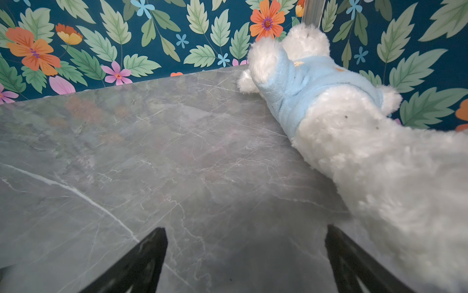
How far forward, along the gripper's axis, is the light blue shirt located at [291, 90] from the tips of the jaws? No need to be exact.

~10 centimeters

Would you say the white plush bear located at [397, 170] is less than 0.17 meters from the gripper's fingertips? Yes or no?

Yes

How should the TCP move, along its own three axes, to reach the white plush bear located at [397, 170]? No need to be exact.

Right by 9 centimeters, up by 3 centimeters, forward by 2 centimeters

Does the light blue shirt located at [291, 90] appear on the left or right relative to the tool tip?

Right

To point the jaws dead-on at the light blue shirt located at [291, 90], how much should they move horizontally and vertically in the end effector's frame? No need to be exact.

Right by 5 centimeters, up by 6 centimeters

